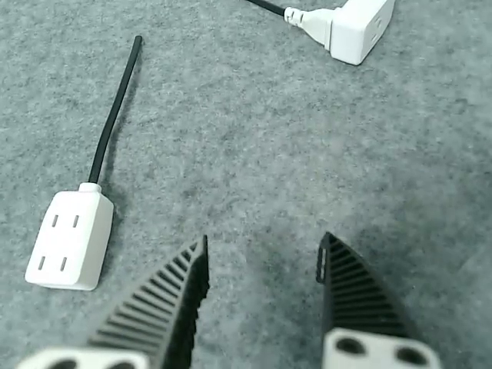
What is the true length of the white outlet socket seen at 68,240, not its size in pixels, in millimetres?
50

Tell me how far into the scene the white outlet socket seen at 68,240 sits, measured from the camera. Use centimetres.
15.9

